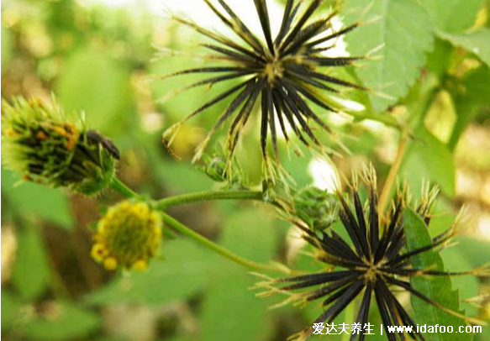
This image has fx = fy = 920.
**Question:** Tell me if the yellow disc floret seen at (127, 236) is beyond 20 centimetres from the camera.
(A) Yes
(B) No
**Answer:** B

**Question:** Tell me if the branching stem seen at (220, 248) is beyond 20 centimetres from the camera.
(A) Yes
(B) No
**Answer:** B

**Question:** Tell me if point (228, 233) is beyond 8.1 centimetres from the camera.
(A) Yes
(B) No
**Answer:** A

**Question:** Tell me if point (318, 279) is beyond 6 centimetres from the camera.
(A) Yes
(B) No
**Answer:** A

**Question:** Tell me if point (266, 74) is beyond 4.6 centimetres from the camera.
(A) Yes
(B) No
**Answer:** A

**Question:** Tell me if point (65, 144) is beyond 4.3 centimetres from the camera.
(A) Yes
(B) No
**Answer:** A

